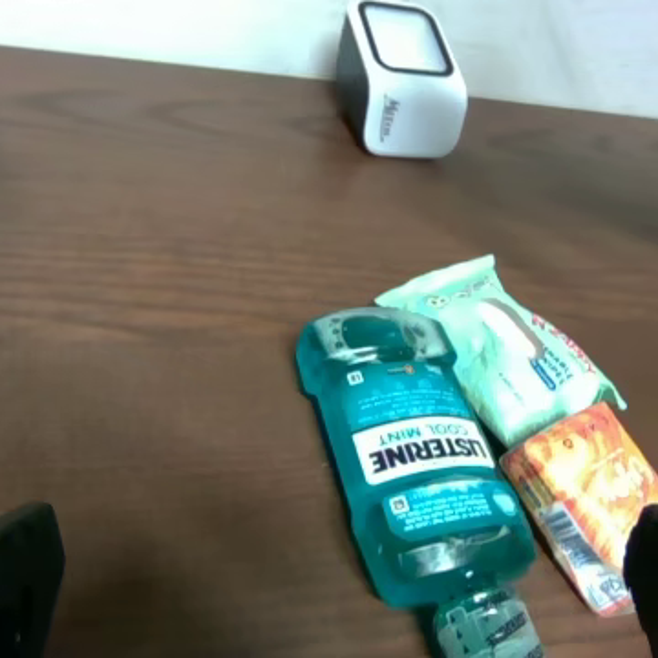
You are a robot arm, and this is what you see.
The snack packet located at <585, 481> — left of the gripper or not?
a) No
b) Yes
a
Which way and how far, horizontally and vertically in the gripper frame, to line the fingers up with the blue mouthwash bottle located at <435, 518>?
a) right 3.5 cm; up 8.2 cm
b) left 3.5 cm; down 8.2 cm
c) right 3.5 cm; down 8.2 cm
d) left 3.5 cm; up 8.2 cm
c
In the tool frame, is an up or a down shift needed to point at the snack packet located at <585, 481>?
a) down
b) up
a
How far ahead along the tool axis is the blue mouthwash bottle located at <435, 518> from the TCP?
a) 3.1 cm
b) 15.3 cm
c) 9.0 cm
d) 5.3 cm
c
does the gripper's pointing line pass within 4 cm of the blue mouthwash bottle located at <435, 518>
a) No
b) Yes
a
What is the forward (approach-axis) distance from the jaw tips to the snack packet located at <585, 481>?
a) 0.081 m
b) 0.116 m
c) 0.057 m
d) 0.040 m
b
